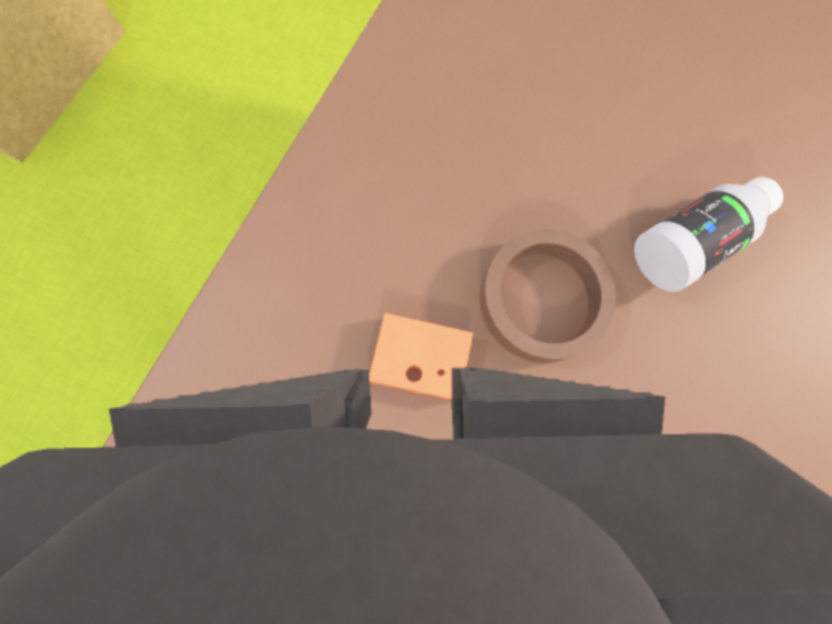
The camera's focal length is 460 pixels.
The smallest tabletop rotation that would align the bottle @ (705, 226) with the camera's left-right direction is 32 degrees.
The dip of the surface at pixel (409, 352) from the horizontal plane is 0 degrees.
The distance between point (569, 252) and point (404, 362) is 150 millimeters.
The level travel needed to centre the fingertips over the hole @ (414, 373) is 23 millimeters.
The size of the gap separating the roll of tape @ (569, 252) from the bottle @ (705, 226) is 37 millimeters.
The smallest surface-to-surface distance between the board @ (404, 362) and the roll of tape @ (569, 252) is 16 millimeters.
